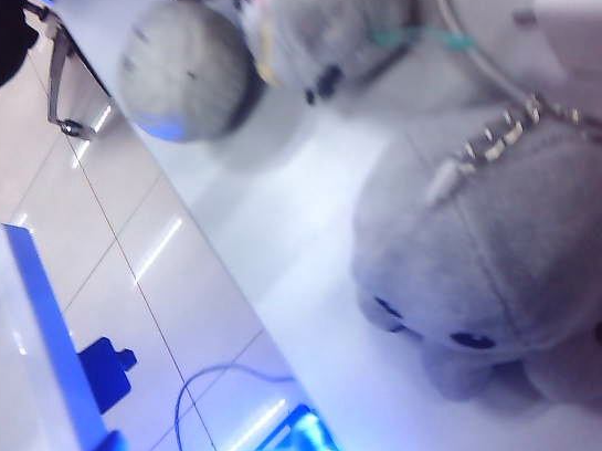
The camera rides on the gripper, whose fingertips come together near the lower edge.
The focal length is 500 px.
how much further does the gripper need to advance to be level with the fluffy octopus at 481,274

Around 0.9 inches.

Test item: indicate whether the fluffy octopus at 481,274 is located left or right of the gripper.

Right.

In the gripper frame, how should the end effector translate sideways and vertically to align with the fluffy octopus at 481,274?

Right by 2.2 inches, up by 0.8 inches.

